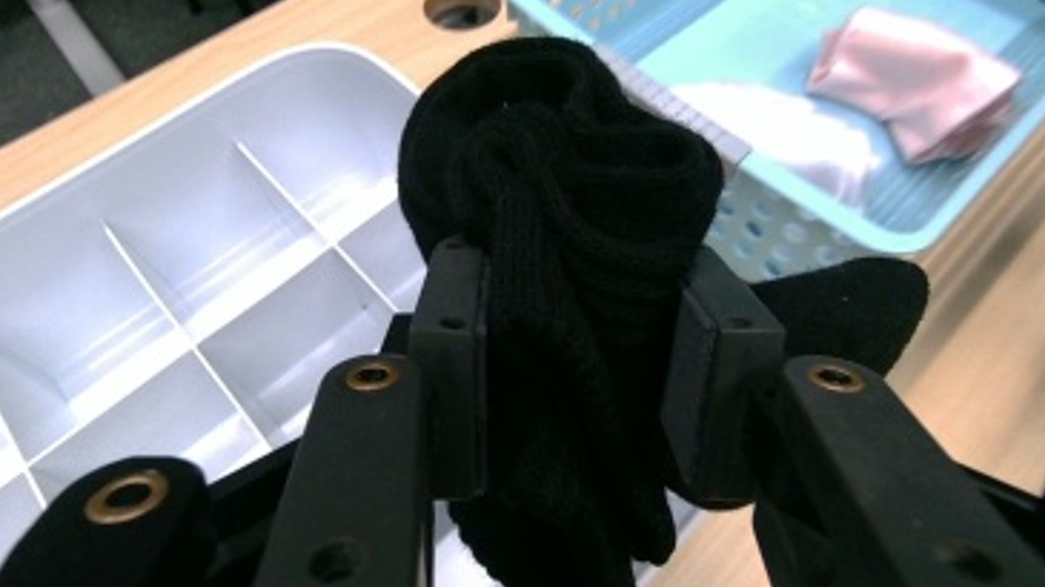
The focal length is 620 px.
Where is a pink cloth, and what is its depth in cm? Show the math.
Location: (926, 75)
Opposite edges: (826, 38), (985, 128)
Span in pixels = √((985 - 826)² + (128 - 38)²) = 183 px
Actual span ≈ 8.9 cm
Depth = focal length · actual span / span in pixels = 620 · 8.9 / 183 = 30.2 cm
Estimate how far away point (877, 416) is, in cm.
6.3
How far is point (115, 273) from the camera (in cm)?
26.5
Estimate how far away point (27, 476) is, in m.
0.20
